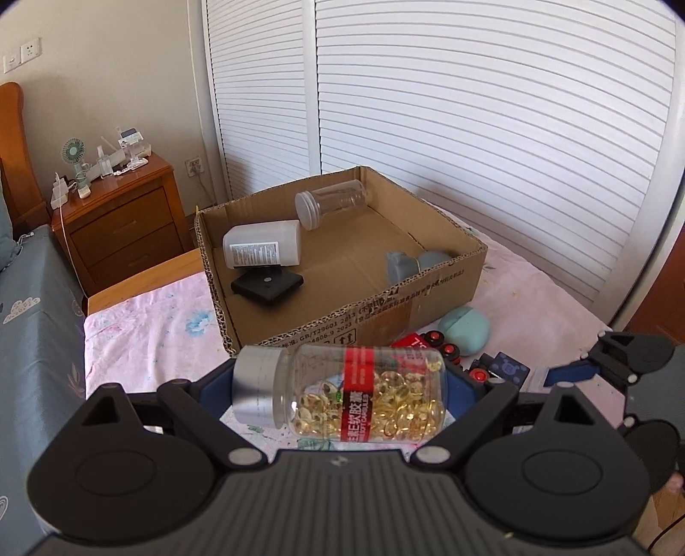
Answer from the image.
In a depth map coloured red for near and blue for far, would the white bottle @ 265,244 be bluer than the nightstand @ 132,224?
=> No.
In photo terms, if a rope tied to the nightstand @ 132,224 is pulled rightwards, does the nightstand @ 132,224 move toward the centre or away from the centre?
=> Toward the centre.
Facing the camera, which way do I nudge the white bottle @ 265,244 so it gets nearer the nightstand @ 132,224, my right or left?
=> Right.
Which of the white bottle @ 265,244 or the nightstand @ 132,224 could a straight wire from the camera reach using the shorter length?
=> The white bottle.
